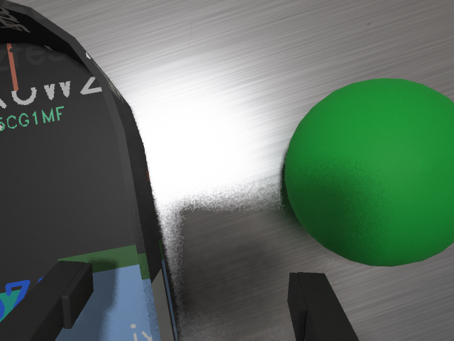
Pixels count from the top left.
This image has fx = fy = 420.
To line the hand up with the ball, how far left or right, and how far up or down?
Right 0.049m, then up 0.035m.
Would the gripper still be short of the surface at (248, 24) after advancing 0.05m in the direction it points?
Yep.
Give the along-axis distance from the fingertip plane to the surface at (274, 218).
~0.040m.
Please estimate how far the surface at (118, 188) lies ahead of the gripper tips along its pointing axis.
~0.037m.
